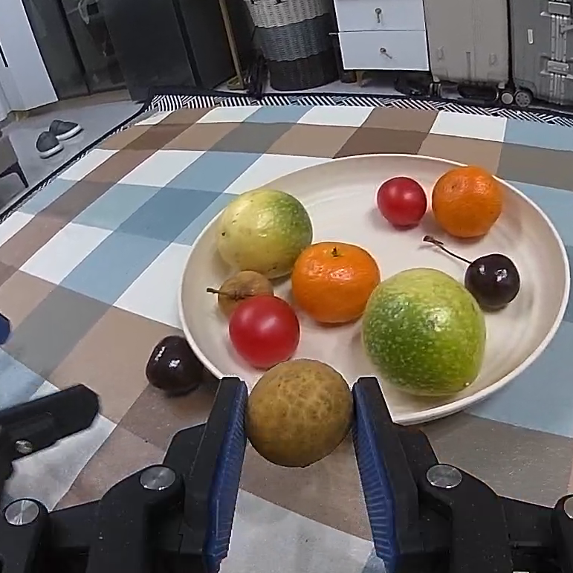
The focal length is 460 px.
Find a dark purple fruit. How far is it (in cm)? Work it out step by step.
Pixel: (174, 368)
Edge pixels: (156, 344), (188, 392)
Apparent size = √((188 − 156)² + (392 − 344)²) = 58 px
Actual size ≈ 2.9 cm
Distance from the camera = focal length × actual size / apparent size = 460 × 2.9 / 58 = 23.0 cm
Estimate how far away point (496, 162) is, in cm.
35.7
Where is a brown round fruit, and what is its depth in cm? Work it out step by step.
Pixel: (302, 405)
Edge pixels: (299, 360), (299, 467)
Apparent size = 467 − 360 = 107 px
Actual size ≈ 2.9 cm
Distance from the camera = focal length × actual size / apparent size = 460 × 2.9 / 107 = 12.5 cm
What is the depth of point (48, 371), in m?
0.261
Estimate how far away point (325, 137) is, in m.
0.439
